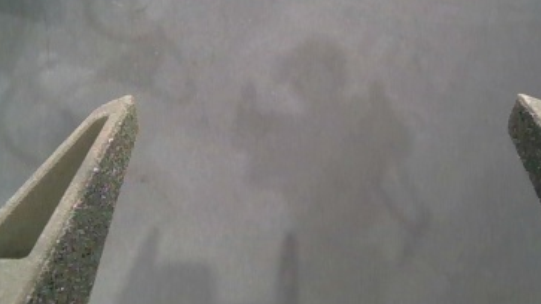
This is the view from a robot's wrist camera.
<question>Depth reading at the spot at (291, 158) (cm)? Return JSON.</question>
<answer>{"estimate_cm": 39.7}</answer>
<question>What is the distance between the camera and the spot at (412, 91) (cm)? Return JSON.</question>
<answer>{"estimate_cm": 42.5}</answer>
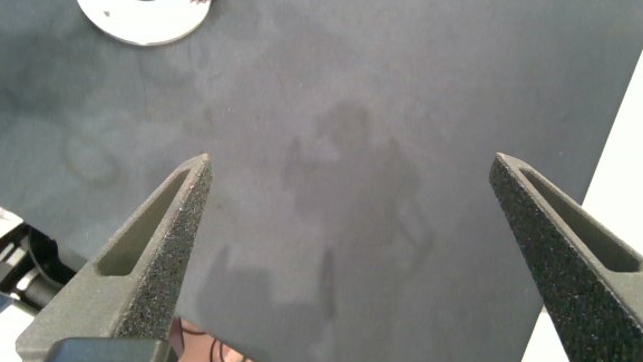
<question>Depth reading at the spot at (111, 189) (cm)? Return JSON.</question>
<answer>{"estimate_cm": 34.7}</answer>
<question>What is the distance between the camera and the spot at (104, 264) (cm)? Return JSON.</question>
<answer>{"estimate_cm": 7.9}</answer>
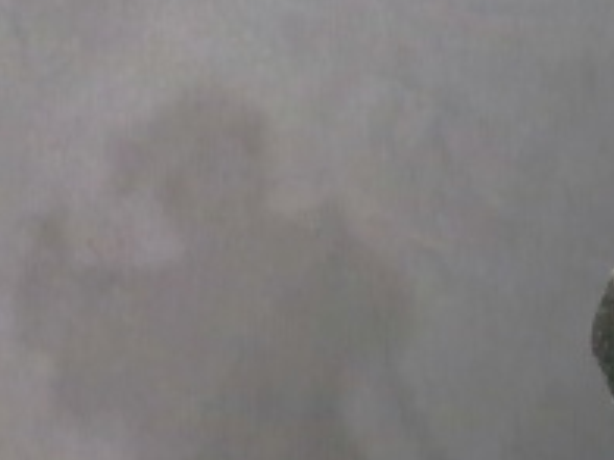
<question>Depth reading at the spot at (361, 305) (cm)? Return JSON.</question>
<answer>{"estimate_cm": 41.1}</answer>
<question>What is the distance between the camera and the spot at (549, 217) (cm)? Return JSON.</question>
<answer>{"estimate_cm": 45.1}</answer>
